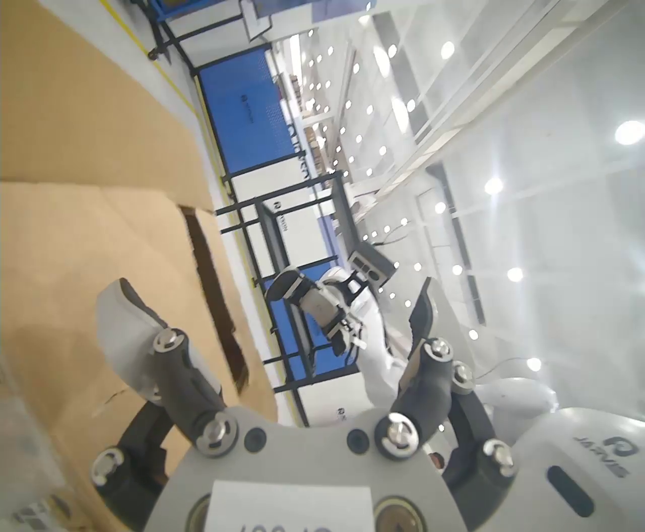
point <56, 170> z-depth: 0.13 meters
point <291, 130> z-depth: 3.07 meters
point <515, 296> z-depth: 4.23 meters
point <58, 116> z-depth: 0.13 meters
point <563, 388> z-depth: 3.70 meters
